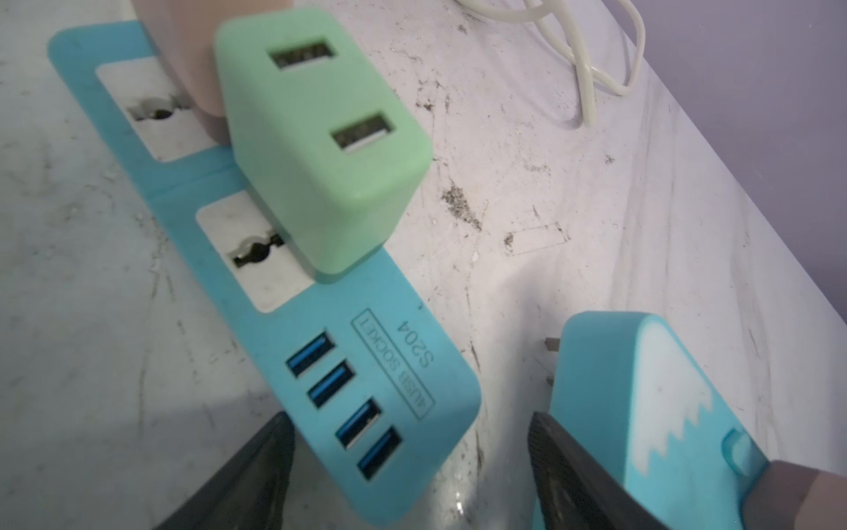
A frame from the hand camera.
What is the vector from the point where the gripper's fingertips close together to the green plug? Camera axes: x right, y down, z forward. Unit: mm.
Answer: -17, -70, -38
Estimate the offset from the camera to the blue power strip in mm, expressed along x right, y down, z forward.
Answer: -15, 17, 90
